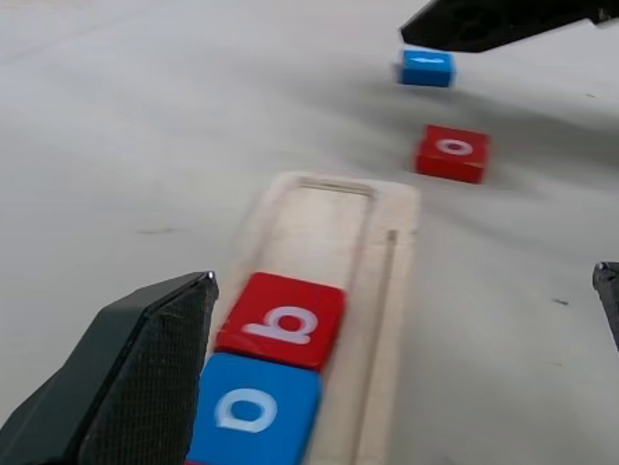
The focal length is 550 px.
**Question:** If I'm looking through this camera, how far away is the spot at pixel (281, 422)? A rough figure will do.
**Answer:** approximately 13 centimetres

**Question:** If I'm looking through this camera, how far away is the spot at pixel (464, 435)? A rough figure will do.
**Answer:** approximately 14 centimetres

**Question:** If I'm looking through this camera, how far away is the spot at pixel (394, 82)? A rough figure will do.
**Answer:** approximately 32 centimetres

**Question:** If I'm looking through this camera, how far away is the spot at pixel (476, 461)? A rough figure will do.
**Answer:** approximately 14 centimetres

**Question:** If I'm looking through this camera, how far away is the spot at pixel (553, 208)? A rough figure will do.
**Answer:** approximately 22 centimetres

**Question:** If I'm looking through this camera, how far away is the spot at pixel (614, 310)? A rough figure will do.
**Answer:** approximately 9 centimetres

